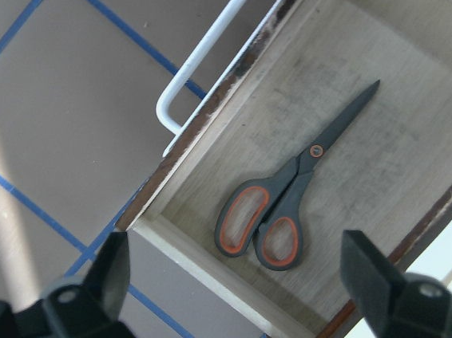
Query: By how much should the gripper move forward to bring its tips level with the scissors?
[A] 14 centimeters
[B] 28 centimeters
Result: A
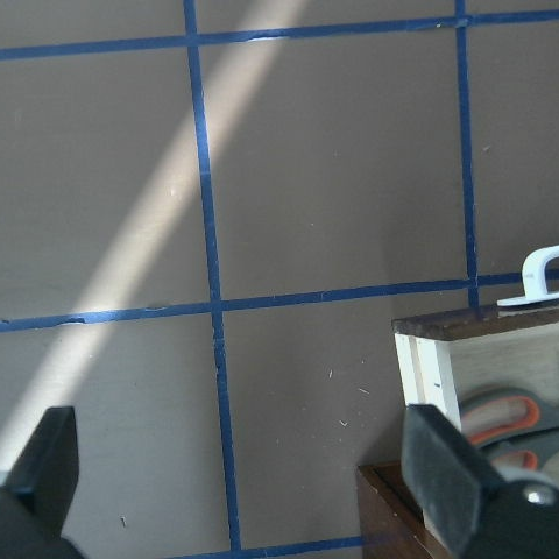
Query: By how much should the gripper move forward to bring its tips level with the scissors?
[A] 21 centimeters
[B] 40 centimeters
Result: A
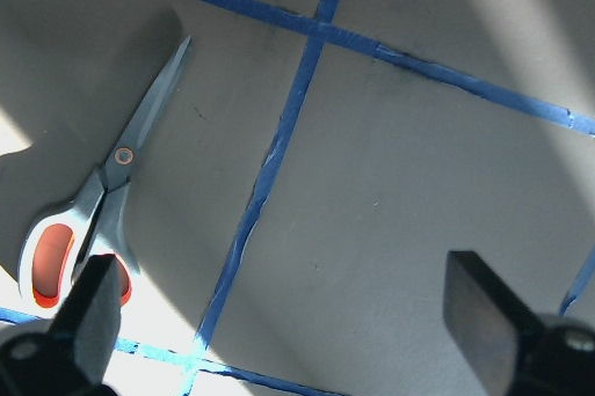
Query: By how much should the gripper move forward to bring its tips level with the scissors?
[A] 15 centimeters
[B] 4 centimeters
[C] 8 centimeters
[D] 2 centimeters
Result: A
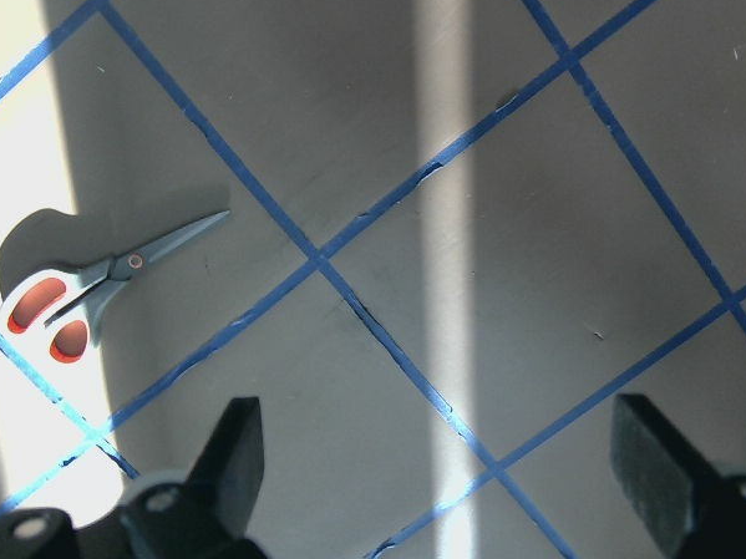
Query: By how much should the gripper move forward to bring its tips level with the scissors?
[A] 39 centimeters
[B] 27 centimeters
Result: B
